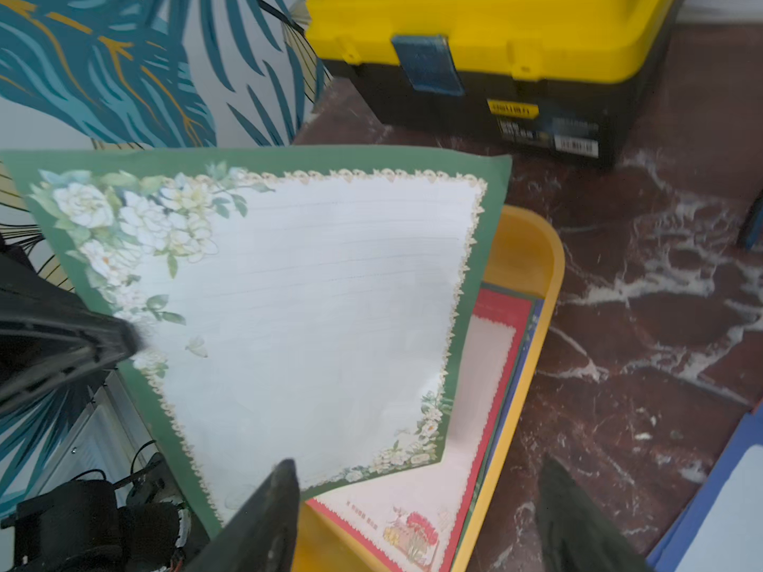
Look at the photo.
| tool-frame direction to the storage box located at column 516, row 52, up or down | Up |
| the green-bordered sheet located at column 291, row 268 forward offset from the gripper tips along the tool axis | 0.074 m |
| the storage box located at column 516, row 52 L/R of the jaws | Right |
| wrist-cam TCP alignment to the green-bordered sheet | 0.054 m to the left, then 0.022 m up |
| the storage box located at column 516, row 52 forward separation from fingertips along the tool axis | 0.256 m |
